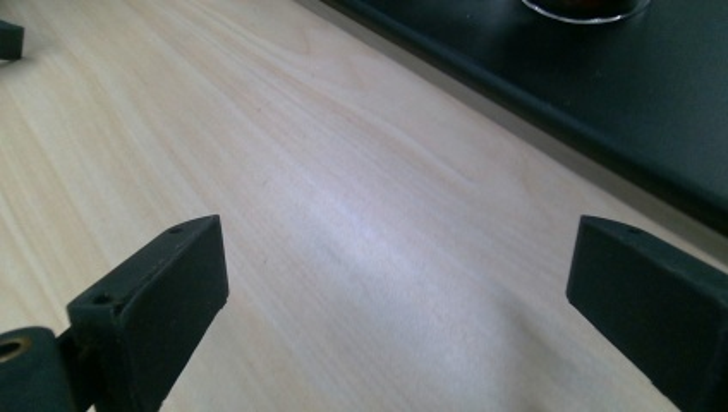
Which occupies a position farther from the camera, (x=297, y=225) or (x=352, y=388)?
(x=297, y=225)

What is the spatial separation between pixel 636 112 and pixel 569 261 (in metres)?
0.070

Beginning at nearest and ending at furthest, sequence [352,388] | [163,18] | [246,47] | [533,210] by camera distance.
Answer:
[352,388] < [533,210] < [246,47] < [163,18]

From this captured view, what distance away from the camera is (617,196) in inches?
5.44

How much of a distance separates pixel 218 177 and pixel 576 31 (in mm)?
176

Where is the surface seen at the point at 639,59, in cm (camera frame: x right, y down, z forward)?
(12.0, -6.4, 16.1)

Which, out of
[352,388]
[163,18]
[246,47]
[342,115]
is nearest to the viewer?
[352,388]

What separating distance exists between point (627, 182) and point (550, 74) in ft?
0.182

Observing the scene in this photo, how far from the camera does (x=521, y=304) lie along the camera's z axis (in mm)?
121

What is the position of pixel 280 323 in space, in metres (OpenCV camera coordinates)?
(-0.027, 0.039, 0.124)

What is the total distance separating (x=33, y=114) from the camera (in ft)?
0.630

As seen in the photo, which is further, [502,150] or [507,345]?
[502,150]

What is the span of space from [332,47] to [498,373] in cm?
17.0

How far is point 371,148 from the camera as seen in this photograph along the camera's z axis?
6.28 inches

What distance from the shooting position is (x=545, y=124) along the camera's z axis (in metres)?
0.150

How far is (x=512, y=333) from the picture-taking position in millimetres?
116

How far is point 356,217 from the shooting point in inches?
5.62

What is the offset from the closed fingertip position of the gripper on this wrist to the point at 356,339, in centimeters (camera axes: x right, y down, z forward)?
(-1.1, 3.6, 0.7)

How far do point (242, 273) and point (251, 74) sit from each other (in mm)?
110

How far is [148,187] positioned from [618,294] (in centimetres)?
16.8

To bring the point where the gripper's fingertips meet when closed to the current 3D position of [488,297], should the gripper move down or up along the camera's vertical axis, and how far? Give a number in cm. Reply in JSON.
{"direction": "down", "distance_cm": 2.4}

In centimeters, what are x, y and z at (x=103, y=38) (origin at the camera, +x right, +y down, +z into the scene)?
(-15.6, -10.1, 22.3)

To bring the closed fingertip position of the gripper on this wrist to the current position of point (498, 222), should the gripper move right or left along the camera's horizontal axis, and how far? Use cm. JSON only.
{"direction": "right", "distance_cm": 4.1}

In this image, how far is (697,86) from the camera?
0.150m

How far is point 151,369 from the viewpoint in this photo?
0.205 ft

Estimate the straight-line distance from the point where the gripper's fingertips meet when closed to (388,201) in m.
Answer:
0.034

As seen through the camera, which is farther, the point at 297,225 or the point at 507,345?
the point at 297,225
